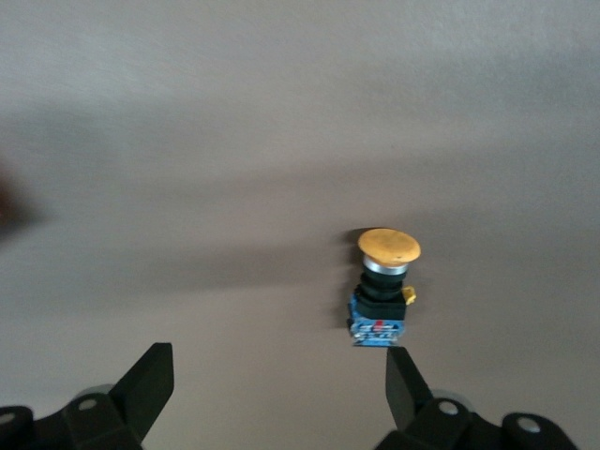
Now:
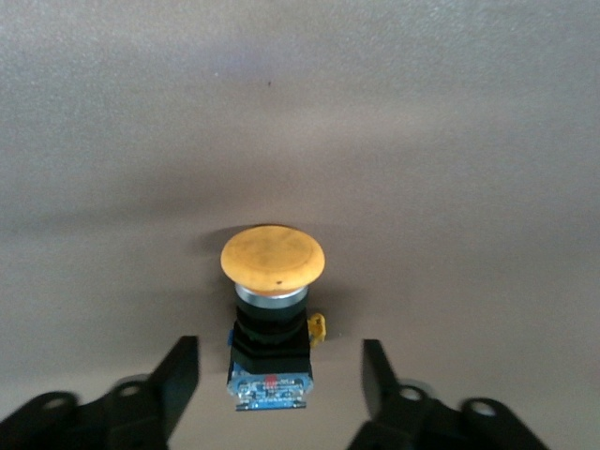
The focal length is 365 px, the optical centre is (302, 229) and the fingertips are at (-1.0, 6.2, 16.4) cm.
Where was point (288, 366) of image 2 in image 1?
[391, 315]
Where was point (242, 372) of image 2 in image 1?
[361, 317]
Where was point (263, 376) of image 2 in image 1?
[375, 321]
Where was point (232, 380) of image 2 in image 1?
[355, 322]
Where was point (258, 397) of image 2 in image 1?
[369, 337]
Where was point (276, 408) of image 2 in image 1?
[378, 346]
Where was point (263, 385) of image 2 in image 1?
[374, 328]
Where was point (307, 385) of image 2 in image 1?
[401, 330]
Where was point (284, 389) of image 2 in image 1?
[386, 332]
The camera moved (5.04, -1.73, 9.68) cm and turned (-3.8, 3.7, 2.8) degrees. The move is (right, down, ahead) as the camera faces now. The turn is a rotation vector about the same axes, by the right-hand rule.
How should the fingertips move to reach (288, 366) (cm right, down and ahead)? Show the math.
Match in image 1: (391, 315)
Lens distortion: small
Corrected for the turn = (391, 315) rotated by (3.8, -3.7, -2.8) degrees = (369, 285)
Disparity in x = 369 - 288 = 81 px
Pixels from centre = 369 - 302 = 67 px
Depth = (focal length * move right - pixels from centre * move ahead) / disparity = (365 * 5.04 - 67 * 9.68) / 81 = (1839.6 - 648.56) / 81 = 1191.04 / 81 = 14.7 cm
Right of the camera = (x - centre x) * depth / focal length = (288 - 302) * 14.7 / 365 = -0.6 cm
Down from the camera = (y - centre y) * depth / focal length = (366 - 229) * 14.7 / 365 = 5.5 cm
From the fingertips = (right, down, depth) - fingertips = (-0.6, 5.5, 14.7) - (-1.0, 6.2, 16.4) = (0.4, -0.7, -1.7) cm
If I closed now, would that point be between the fingertips? yes
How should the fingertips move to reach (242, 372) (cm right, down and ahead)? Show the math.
Match in image 1: (361, 317)
Lens distortion: small
Corrected for the turn = (361, 317) rotated by (3.8, -3.7, -2.8) degrees = (340, 289)
Disparity in x = 340 - 242 = 98 px
Pixels from centre = 340 - 302 = 38 px
Depth = (focal length * move right - pixels from centre * move ahead) / disparity = (365 * 5.04 - 38 * 9.68) / 98 = (1839.6 - 367.84) / 98 = 1471.76 / 98 = 15.0 cm
Right of the camera = (x - centre x) * depth / focal length = (242 - 302) * 15.0 / 365 = -2.5 cm
Down from the camera = (y - centre y) * depth / focal length = (372 - 229) * 15.0 / 365 = 5.9 cm
From the fingertips = (right, down, depth) - fingertips = (-2.5, 5.9, 15.0) - (-1.0, 6.2, 16.4) = (-1.5, -0.3, -1.4) cm
If I closed now, would that point be between the fingertips? yes
